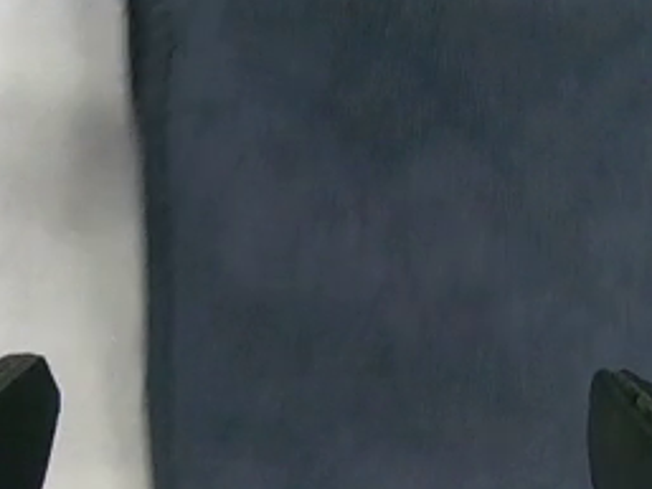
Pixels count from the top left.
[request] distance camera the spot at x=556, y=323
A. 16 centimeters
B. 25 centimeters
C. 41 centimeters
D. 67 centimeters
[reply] B.
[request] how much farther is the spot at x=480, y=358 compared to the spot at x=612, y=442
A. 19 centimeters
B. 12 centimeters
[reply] B.
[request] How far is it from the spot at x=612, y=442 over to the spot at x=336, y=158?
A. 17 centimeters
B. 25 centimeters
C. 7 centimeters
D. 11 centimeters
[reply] D.
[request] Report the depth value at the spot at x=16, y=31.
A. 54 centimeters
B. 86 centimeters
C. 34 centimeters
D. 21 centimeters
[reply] D.
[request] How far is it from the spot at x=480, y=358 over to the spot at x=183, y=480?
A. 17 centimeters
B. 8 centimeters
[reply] B.
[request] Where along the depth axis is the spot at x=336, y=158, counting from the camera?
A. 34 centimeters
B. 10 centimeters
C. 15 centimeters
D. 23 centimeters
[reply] D.
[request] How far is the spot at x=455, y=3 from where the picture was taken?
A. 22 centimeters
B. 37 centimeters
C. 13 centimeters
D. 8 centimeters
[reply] A.
